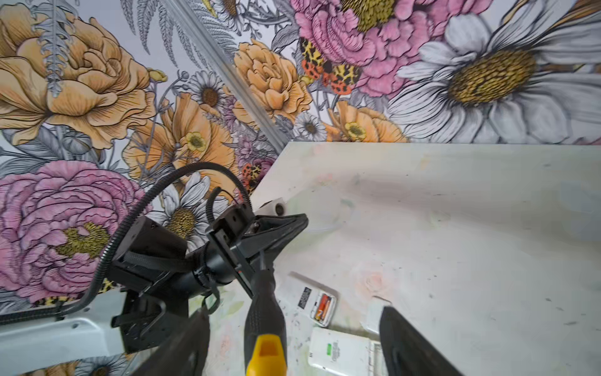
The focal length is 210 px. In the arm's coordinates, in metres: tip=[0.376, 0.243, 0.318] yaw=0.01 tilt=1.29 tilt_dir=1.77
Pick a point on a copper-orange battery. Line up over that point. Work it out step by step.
Copper-orange battery: pixel (321, 307)
Going straight down, the gripper lands: below the picture
Error right in the picture ≈ -0.123 m
Error up in the picture ≈ 0.110 m
Picture right, in the arm's axes = (cos(yaw), sin(yaw)) = (cos(0.01), sin(0.01)) = (1.000, 0.010)
Picture up, in the arm's axes = (-sin(yaw), cos(yaw)) = (-0.010, 1.000)
Move = error right × picture right + error up × picture up = -0.123 × (1.000, 0.010) + 0.110 × (-0.010, 1.000) = (-0.124, 0.109) m
New position = tip + move = (0.376, 0.243) + (-0.124, 0.109) = (0.252, 0.352) m
Distance to move = √((-0.124)² + 0.109²) = 0.165 m
Lined up already (within 0.02 m)? 0.165 ≥ 0.02, so no
